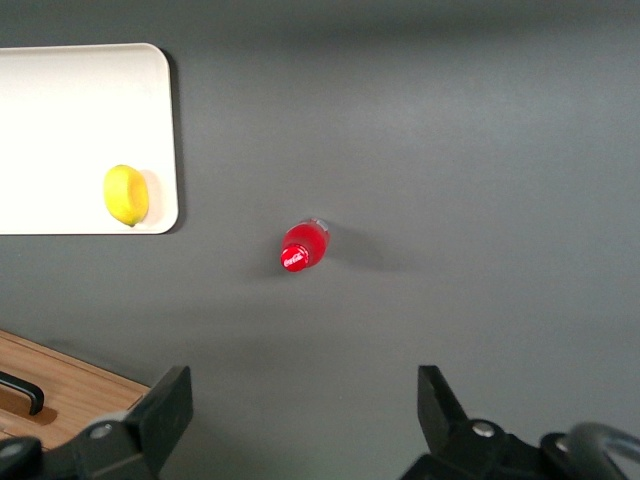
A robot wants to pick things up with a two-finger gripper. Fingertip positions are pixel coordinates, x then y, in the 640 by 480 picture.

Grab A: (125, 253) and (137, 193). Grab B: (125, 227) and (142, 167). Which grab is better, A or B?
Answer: B

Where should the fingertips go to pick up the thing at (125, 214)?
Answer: [[98, 200], [156, 186]]

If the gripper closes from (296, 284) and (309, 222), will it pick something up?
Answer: Yes

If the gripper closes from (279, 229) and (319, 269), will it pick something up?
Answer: Yes

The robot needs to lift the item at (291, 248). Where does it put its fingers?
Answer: [[278, 233], [320, 263]]

